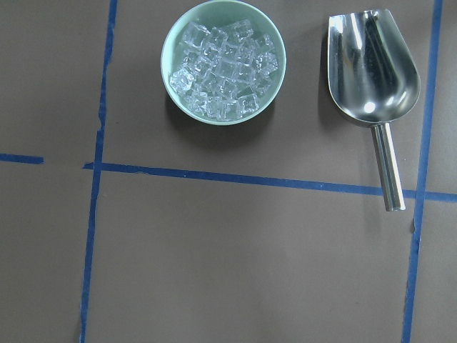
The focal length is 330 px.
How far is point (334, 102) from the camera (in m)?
0.37
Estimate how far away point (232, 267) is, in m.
0.41
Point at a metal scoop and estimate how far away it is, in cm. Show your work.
Position in the image: (373, 78)
Edge pixels: (351, 119), (418, 93)
Apparent span = sqrt((418 - 351)^2 + (119 - 93)^2) = 72 px
Real span: about 7.6 cm
Depth = focal length * real span / apparent span = 330 * 7.6 / 72 = 34.8 cm
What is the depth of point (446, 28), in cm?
39.8
